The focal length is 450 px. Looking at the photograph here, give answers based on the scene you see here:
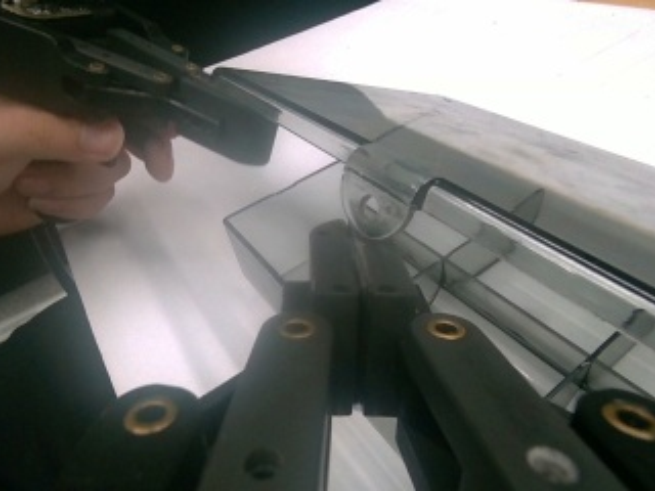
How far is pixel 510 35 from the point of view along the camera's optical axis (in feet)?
1.293

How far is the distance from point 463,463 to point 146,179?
0.293 m

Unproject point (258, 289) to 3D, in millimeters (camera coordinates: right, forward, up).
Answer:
(-31, 199, -20)

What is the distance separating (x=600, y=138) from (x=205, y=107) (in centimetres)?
22.6

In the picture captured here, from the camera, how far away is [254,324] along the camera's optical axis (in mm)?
193

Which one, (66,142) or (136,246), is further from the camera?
(136,246)

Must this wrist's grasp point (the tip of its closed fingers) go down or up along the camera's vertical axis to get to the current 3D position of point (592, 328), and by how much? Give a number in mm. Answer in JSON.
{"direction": "down", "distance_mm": 25}

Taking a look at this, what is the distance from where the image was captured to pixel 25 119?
168 mm

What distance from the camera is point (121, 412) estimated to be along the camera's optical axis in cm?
5.6

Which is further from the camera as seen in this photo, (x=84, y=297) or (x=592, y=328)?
(x=84, y=297)

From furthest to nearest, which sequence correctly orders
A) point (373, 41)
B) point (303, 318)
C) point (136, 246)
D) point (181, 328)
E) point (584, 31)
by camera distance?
point (373, 41)
point (584, 31)
point (136, 246)
point (181, 328)
point (303, 318)

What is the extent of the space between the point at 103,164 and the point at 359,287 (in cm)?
17.7

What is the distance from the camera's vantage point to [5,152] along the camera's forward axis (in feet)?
0.578

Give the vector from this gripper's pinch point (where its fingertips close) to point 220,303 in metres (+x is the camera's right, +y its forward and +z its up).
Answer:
(-0.054, 0.092, -0.021)

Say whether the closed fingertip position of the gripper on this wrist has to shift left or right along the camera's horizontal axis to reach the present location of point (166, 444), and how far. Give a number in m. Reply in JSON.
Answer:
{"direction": "left", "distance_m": 0.023}

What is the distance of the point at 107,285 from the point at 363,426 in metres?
0.152

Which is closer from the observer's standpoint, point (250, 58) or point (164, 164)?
point (164, 164)

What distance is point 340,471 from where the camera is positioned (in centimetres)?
14.3

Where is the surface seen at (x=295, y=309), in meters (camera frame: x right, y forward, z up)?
(-0.006, 0.081, -0.012)

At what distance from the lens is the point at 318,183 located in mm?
197

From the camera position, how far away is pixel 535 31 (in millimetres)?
394

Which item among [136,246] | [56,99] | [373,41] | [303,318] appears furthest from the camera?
[373,41]

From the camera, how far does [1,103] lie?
16.8 cm

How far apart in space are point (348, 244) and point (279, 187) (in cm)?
17.8

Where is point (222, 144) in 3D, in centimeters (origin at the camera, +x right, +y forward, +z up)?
(-4.1, 17.1, 3.9)

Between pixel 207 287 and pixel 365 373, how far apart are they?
0.494 ft

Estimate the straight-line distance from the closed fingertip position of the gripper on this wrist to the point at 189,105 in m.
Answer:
0.097
